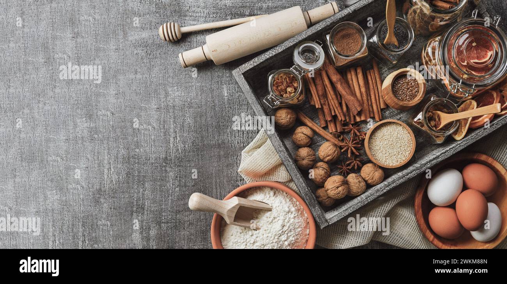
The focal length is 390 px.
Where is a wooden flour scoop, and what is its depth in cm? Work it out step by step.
Location: (229, 209)
Edge pixels: (188, 201), (270, 210)
Span in pixels = √((270 - 188)² + (210 - 201)²) = 82 px
Physical span ≈ 11.7 cm
Distance = focal length · physical span / span in pixels = 390 · 11.7 / 82 = 55.6 cm
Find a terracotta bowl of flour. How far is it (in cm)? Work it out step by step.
Location: (273, 186)
Edge pixels: (213, 216), (309, 210)
Span in pixels = √((309 - 213)² + (216 - 210)²) = 96 px
Physical span ≈ 14.4 cm
Distance = focal length · physical span / span in pixels = 390 · 14.4 / 96 = 58.5 cm
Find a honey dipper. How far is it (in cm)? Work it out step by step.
Location: (177, 30)
Edge pixels: (158, 34), (264, 14)
Span in pixels = √((264 - 158)² + (34 - 14)²) = 108 px
Physical span ≈ 17.8 cm
Distance = focal length · physical span / span in pixels = 390 · 17.8 / 108 = 64.3 cm
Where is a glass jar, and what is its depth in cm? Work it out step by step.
Location: (295, 73)
Edge pixels: (270, 109), (317, 44)
Span in pixels = √((317 - 270)² + (109 - 44)²) = 80 px
Physical span ≈ 12.3 cm
Distance = focal length · physical span / span in pixels = 390 · 12.3 / 80 = 60.0 cm
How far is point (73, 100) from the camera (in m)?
0.676
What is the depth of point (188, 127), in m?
0.663
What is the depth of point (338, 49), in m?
0.594
